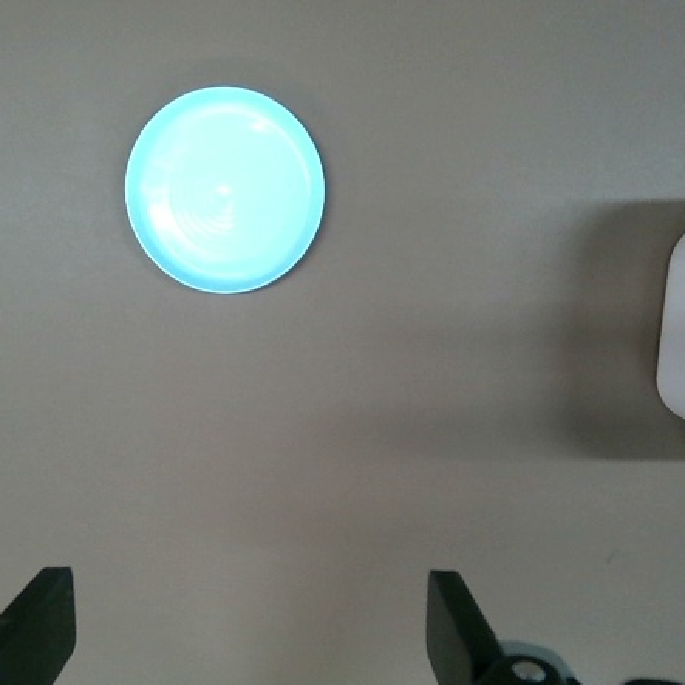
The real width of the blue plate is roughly 18.5 cm.
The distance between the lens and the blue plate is 56.5 cm.
